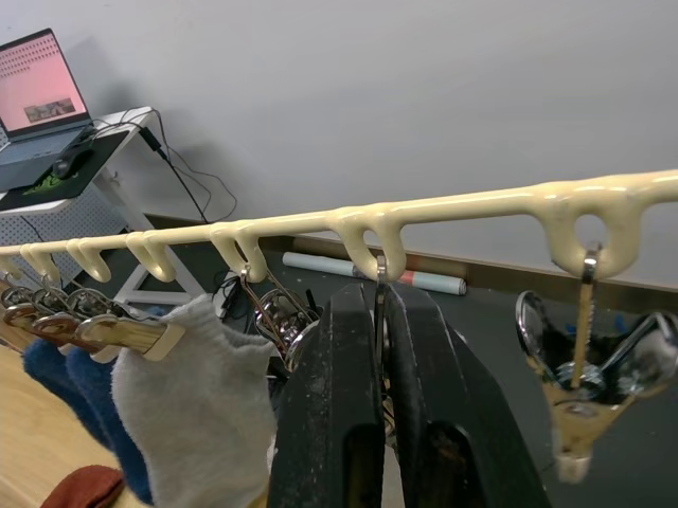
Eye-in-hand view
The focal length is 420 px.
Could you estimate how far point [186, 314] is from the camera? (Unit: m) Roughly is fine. 0.19m
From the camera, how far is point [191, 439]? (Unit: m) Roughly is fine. 0.24m
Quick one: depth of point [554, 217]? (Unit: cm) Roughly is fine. 8cm
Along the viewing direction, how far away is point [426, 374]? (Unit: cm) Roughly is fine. 6cm
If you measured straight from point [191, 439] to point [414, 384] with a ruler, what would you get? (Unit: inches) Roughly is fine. 8in
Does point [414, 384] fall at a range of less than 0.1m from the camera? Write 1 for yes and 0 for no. 1
